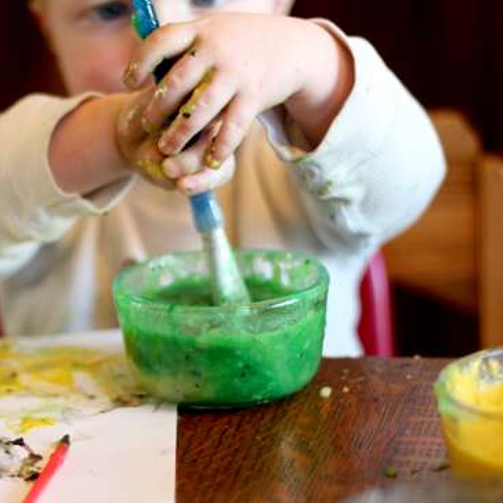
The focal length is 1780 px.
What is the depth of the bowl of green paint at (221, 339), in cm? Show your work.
Edges: (118, 324), (325, 324)
Physical span ~ 9.2 cm
Span in the image = 325 - 118 = 207 px
Depth = focal length * physical span / span in the image = 1780 * 9.2 / 207 = 79.1 cm
